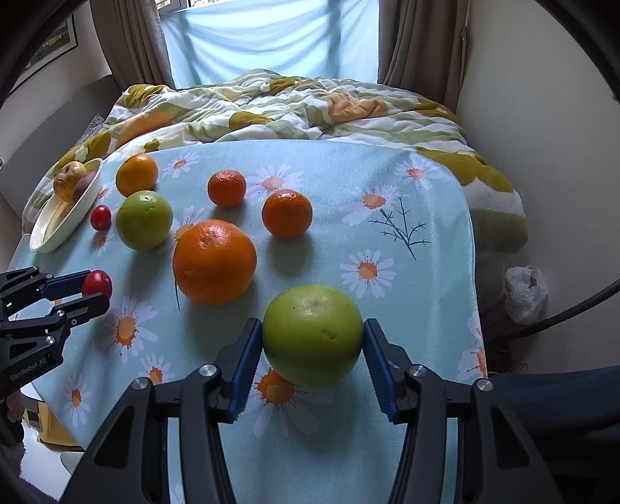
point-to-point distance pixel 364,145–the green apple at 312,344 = 25cm
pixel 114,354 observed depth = 14cm
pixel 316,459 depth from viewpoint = 11cm
